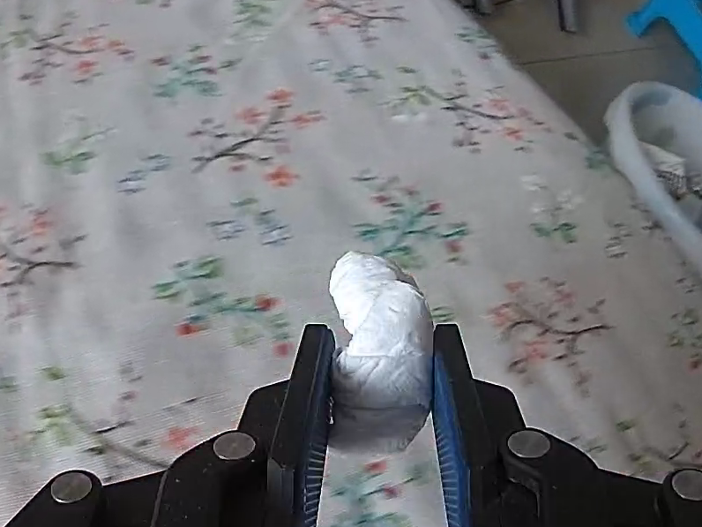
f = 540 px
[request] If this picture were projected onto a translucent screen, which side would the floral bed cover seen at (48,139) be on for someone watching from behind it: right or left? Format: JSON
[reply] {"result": "right"}
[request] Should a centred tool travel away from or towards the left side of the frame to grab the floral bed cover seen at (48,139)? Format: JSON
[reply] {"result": "towards"}
